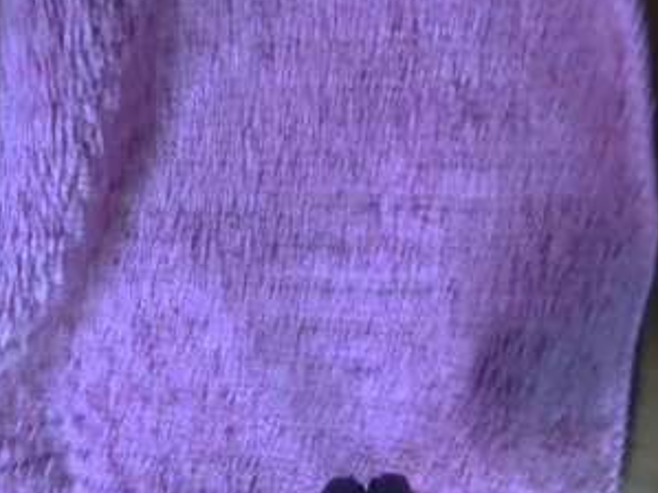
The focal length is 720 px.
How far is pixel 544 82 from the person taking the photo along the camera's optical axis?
10.9cm

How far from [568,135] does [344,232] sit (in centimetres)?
4.0

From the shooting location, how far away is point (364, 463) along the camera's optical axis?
131 millimetres

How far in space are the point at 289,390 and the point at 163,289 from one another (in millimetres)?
30

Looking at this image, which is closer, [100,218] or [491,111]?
[491,111]

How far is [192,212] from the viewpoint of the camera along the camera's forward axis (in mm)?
131

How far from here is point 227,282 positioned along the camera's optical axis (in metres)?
0.133

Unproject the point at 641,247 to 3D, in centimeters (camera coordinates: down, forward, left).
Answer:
(0.0, 10.9, -4.9)

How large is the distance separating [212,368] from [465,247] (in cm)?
5.4

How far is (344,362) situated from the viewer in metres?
0.129

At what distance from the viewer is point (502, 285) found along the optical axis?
0.116 m

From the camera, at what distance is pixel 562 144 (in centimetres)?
11.0

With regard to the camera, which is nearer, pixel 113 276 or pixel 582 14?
pixel 582 14

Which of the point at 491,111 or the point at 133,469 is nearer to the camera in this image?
the point at 491,111

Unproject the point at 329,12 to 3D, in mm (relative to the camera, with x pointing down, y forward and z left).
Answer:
(-38, 117, 0)

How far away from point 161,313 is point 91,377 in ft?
0.071

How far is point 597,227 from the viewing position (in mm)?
110

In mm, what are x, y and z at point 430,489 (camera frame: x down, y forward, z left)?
(44, 126, -18)

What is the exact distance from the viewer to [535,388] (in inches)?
4.59

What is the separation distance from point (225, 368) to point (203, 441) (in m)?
0.017

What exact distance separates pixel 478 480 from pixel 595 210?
51mm
